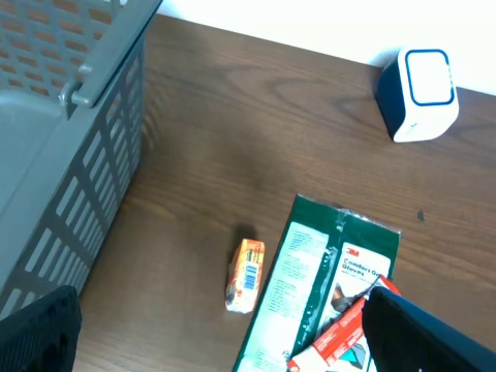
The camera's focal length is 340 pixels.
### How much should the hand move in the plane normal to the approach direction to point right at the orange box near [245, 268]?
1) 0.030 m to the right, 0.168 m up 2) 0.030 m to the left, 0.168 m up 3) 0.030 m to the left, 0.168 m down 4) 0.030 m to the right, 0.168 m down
4

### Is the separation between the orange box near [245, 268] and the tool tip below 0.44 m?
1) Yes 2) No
1

